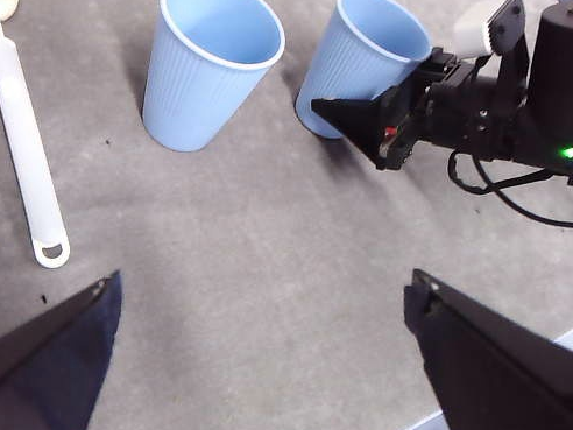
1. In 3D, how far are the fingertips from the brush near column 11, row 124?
26.4 cm
